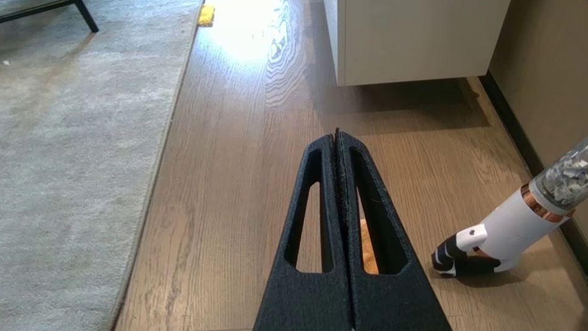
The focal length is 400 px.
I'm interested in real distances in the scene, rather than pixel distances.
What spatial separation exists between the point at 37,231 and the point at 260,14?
104.3 cm

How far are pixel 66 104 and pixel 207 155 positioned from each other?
519 millimetres

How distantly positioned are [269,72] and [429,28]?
0.529 metres

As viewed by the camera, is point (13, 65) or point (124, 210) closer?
point (124, 210)

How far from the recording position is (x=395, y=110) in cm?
110.3

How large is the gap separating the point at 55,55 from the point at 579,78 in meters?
1.556

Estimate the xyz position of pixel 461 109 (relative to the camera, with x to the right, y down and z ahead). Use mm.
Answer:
(462, -157, 1093)

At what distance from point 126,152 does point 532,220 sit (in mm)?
938

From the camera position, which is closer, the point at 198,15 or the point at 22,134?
the point at 22,134

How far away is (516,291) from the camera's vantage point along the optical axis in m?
0.748

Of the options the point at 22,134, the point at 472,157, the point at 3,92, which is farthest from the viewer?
the point at 3,92

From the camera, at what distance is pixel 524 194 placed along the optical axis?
2.063ft

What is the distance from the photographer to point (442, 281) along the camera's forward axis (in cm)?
77.5

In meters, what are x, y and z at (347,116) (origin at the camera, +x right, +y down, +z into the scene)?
(0.144, -0.138, 1.099)

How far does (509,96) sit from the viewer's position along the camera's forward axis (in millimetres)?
995

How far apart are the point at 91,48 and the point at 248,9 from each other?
58.7 cm

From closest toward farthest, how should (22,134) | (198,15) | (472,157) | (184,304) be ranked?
(184,304), (472,157), (22,134), (198,15)

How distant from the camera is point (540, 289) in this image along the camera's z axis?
74.7 centimetres

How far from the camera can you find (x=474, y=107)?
3.603 ft

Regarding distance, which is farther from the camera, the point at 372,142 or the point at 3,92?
the point at 3,92

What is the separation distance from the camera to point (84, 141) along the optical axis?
109.8 centimetres

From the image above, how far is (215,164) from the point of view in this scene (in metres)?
1.015

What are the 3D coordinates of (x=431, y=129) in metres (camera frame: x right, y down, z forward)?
(0.363, -0.096, 1.047)
